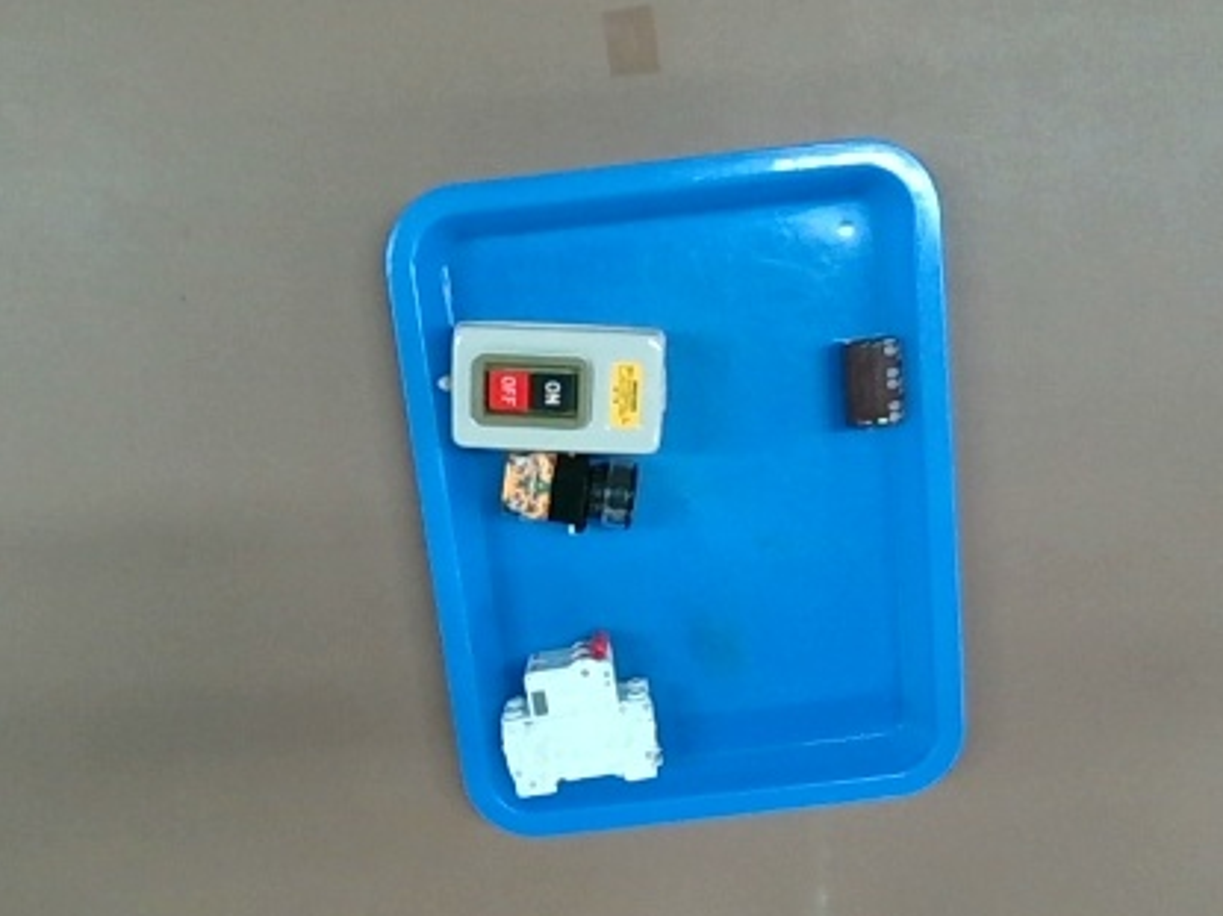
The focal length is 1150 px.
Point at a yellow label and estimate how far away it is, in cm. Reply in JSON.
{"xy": [626, 381], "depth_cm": 52.0}
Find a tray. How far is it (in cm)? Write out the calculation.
Location: (776, 590)
Edges: (654, 164), (726, 814)
Size in pixels = √((726 − 654)² + (814 − 164)²) = 654 px
True size ≈ 32.6 cm
Depth = focal length × true size / size in pixels = 1150 × 32.6 / 654 = 57.3 cm
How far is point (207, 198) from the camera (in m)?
0.546
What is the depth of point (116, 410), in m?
0.570
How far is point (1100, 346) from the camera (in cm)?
56.8
